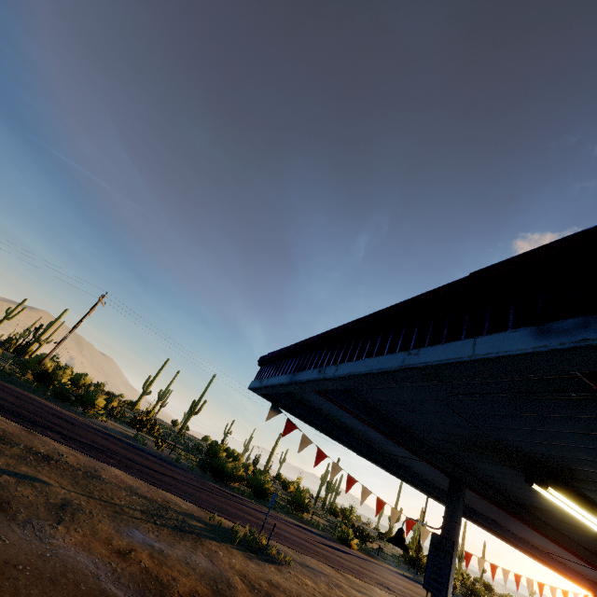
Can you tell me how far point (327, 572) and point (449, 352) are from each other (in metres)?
15.6

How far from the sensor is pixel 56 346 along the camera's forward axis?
23.4 meters

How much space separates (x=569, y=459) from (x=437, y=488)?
573 cm

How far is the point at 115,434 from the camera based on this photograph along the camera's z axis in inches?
795

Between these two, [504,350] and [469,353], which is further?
[469,353]

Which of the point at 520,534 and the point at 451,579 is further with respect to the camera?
the point at 520,534

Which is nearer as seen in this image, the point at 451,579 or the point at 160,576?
the point at 451,579

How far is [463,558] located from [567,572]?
4799 cm

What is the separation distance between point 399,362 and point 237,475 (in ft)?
83.2

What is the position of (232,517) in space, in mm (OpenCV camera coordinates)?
(-2995, 9962, 13594)

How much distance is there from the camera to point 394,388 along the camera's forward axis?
391 centimetres

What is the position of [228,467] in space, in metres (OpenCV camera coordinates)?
(-5.61, 13.50, 23.80)

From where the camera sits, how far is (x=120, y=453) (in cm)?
1469

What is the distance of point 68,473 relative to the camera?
29.4 ft

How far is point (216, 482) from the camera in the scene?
2220 cm

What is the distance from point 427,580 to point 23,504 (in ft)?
26.4

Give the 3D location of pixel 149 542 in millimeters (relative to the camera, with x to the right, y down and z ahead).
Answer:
(-3729, 6113, 7480)

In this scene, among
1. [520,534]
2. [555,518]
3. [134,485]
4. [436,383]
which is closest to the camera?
[436,383]

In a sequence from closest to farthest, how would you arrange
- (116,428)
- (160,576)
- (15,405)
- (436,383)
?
(436,383)
(160,576)
(15,405)
(116,428)

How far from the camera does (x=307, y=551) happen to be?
1445 cm

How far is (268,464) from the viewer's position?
50.2m

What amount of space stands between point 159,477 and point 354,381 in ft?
47.9

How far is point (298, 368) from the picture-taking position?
493 centimetres
